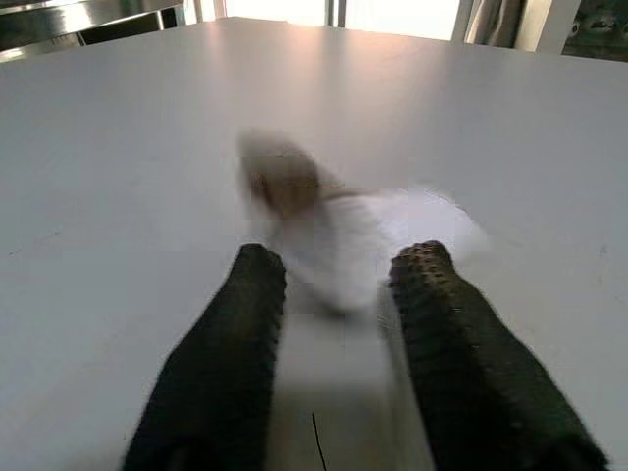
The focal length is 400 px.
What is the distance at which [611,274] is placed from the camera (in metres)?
0.139

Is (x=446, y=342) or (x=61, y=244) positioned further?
(x=61, y=244)

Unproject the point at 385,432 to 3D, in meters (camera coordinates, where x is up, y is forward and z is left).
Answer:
(-0.043, 0.086, -0.015)

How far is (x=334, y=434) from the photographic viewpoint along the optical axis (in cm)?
8.5

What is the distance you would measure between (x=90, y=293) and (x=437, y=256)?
0.353 feet

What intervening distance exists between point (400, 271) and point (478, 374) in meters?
0.037

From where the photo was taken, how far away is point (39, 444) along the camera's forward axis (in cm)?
9.0

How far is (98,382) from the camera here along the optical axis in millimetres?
101

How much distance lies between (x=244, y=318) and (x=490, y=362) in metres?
0.042

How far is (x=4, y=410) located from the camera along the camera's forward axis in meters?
0.096

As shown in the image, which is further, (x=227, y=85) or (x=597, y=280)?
(x=227, y=85)

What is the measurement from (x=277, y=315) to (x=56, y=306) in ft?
0.278

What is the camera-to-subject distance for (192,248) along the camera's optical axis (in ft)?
0.472

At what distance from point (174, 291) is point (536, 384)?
103 mm

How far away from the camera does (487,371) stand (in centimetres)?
6.1

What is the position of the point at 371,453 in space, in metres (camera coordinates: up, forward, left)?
(-0.046, 0.082, -0.012)

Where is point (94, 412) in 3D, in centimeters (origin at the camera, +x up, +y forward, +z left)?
(-4.3, 9.5, 5.3)

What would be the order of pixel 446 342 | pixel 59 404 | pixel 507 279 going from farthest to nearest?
pixel 507 279
pixel 59 404
pixel 446 342

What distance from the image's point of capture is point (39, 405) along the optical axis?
0.097 m

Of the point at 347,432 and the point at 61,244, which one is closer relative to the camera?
the point at 347,432

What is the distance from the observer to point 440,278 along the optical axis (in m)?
0.082

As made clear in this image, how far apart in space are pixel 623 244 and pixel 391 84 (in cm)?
21.3

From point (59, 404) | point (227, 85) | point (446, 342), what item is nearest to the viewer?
point (446, 342)
